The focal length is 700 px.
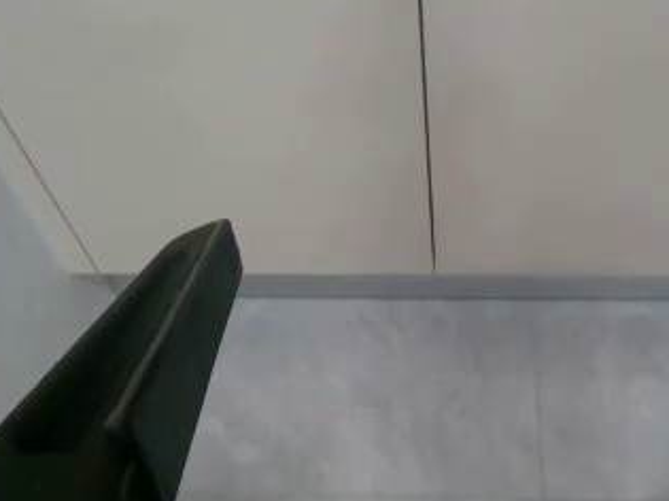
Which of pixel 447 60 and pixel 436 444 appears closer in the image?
pixel 447 60

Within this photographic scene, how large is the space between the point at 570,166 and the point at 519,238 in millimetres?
116

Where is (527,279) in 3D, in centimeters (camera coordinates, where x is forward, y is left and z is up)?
(85.3, -25.1, -3.7)

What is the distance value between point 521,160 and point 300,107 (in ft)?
0.704

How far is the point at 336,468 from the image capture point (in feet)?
2.555

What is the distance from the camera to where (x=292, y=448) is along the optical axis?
80.5 cm

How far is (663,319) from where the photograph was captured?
0.832 m

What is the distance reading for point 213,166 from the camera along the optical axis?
713mm

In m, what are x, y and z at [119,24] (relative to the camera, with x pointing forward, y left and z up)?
(0.605, 0.172, 0.187)

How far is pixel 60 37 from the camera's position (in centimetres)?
62.4

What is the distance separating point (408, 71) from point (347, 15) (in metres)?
0.070

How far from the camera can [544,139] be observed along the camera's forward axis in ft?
2.053

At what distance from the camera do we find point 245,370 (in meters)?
0.889

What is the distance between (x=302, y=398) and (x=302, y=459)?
81mm

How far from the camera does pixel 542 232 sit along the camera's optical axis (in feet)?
2.363

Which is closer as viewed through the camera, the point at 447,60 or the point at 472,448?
the point at 447,60

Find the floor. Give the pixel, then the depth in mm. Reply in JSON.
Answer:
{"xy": [470, 434], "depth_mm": 779}
